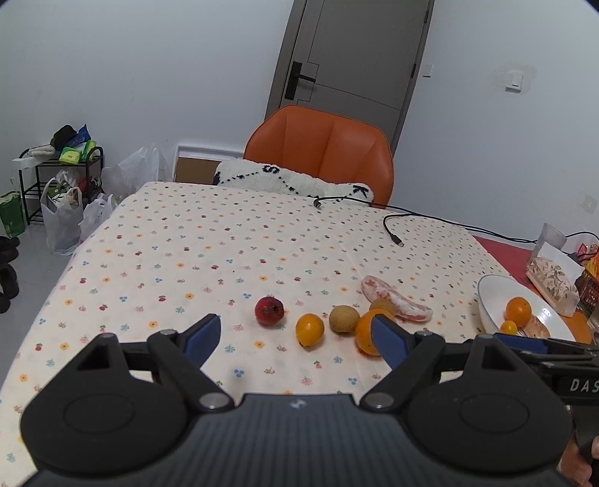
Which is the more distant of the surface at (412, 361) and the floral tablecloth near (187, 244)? Probably the floral tablecloth near (187, 244).
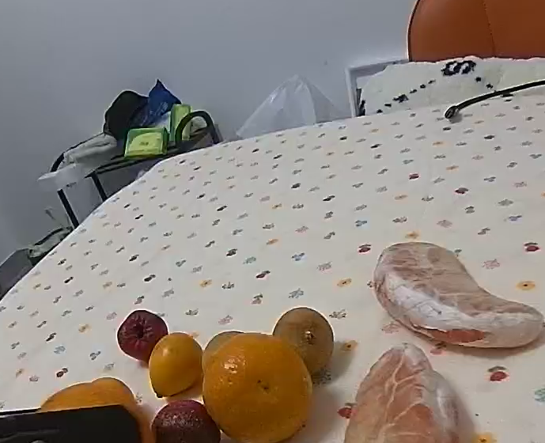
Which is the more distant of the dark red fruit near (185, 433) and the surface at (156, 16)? Probably the surface at (156, 16).
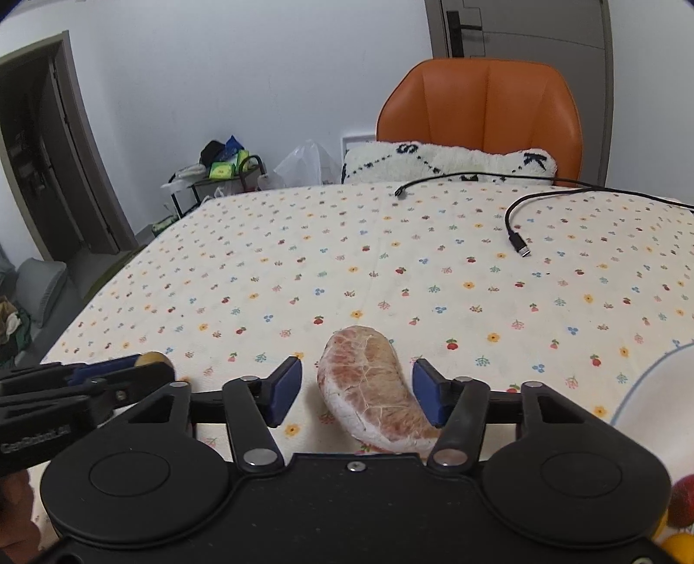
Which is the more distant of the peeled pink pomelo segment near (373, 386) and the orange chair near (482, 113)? Probably the orange chair.
